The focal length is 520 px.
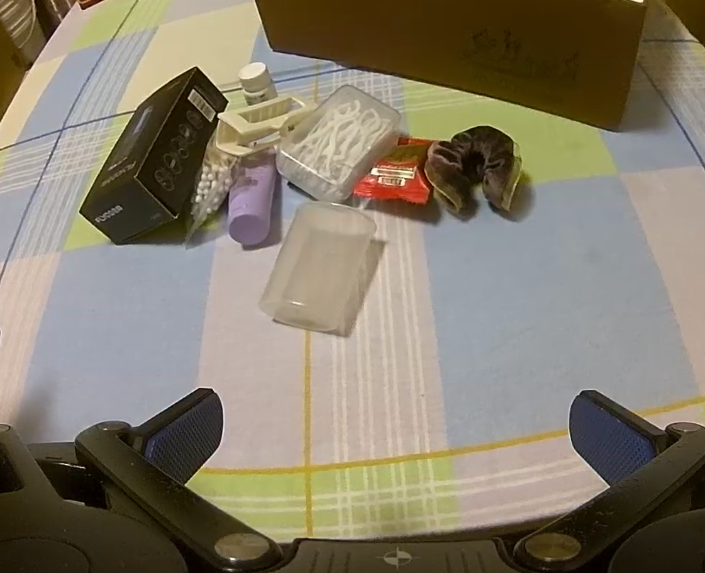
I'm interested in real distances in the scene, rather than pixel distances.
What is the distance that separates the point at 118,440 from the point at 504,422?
22.1cm

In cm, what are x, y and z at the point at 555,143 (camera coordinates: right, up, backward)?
(15.0, 10.6, -36.4)

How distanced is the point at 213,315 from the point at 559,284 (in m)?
0.217

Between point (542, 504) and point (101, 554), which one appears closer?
point (101, 554)

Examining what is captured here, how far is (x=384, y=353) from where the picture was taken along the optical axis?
300 mm

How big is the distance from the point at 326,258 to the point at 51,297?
226mm

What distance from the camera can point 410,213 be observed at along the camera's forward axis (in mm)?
351

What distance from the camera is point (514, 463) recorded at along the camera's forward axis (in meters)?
0.253

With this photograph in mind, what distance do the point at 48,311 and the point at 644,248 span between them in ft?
1.407

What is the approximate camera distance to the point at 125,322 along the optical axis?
0.344 meters

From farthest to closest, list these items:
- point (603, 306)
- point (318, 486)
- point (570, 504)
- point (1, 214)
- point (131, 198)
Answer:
point (1, 214)
point (131, 198)
point (603, 306)
point (318, 486)
point (570, 504)

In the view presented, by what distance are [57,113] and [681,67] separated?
25.73 inches

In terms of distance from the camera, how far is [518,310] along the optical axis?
0.298 meters

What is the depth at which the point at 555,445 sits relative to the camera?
253 millimetres

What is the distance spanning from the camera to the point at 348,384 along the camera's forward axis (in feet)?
0.965

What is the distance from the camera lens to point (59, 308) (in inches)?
14.29

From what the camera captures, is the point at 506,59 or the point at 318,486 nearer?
the point at 318,486

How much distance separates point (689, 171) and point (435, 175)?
0.646 ft

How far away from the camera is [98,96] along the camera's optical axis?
20.27 inches

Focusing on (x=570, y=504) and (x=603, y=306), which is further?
(x=603, y=306)

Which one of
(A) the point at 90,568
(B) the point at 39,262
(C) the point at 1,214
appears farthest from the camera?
(C) the point at 1,214

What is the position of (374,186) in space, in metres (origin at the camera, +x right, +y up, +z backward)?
(0.014, 0.066, -0.344)

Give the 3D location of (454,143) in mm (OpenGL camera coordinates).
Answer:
(65, 92, -330)
